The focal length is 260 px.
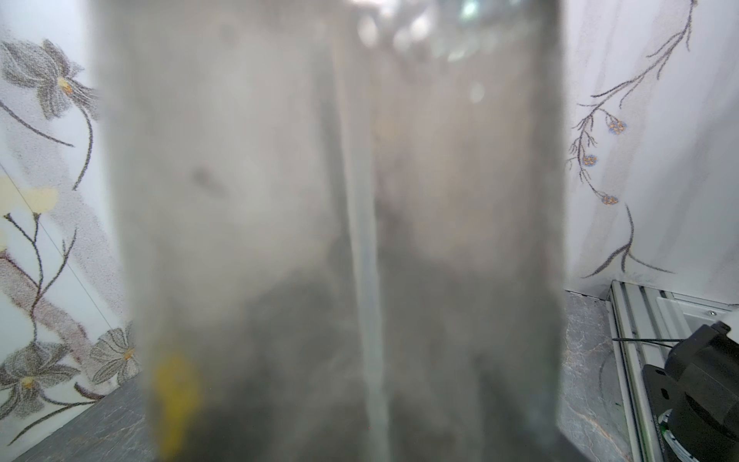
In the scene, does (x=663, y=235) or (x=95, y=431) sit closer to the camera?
(x=95, y=431)

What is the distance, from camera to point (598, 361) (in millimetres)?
414

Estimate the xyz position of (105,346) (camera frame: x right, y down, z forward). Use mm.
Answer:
(-468, 191, 445)

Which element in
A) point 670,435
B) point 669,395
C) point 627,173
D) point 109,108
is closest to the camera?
point 670,435

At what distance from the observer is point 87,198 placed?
41.0 cm

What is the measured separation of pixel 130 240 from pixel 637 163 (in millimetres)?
895

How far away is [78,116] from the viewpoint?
1.291 ft

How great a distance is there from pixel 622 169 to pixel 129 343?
38.07 inches

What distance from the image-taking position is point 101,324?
43.9cm

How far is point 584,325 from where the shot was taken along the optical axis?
0.48 metres

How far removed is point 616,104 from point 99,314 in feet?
3.15

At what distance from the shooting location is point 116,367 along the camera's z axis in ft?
1.51

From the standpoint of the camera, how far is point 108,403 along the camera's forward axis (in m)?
0.40

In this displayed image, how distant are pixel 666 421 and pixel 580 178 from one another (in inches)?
15.06

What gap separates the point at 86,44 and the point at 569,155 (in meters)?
0.85

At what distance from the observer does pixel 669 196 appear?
47.4cm

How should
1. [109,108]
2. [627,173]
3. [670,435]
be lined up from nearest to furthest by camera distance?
[670,435], [109,108], [627,173]

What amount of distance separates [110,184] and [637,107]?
0.91 metres

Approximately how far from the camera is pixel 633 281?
0.55m

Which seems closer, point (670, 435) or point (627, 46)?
point (670, 435)

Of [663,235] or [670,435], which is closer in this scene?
[670,435]

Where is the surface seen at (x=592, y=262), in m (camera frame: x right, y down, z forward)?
(0.477, 0.070, 0.568)

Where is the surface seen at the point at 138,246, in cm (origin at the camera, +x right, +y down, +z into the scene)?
(-37.6, 2.7, 40.8)
